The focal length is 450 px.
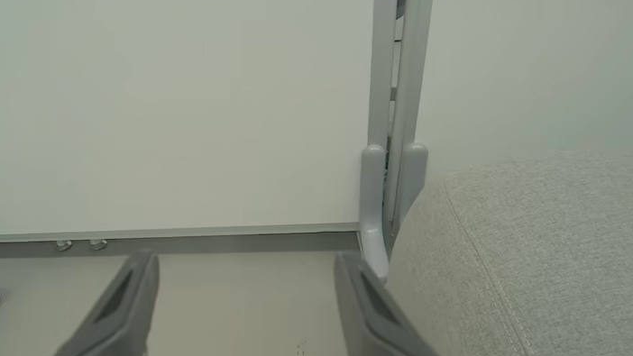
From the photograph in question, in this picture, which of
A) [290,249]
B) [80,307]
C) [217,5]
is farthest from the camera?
[290,249]

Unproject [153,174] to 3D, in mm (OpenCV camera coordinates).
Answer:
(-304, -9, 801)

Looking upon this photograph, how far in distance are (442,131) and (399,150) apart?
7.1 centimetres

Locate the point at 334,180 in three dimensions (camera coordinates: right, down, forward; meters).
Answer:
(0.030, 0.006, 0.828)

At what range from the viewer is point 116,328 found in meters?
0.08

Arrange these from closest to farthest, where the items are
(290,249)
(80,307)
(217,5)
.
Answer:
(217,5) → (80,307) → (290,249)

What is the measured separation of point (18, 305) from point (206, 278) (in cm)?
38.7

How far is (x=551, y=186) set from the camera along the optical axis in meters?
0.43

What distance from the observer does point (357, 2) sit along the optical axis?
69.5 cm

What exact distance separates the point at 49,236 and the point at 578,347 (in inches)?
36.19

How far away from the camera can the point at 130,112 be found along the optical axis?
0.74m

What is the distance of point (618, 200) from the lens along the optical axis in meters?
0.40

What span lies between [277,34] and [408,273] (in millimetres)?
422

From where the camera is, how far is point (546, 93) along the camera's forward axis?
30.33 inches

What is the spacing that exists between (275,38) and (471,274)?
1.569 ft

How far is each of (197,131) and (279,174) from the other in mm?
169

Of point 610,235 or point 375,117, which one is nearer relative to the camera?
point 610,235

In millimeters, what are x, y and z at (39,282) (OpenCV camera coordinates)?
(-581, 217, 830)

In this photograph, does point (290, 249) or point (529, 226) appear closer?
point (529, 226)

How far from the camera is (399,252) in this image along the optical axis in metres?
0.53

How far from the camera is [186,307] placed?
0.77 m

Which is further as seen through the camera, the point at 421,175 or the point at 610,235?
the point at 421,175

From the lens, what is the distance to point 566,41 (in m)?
0.74
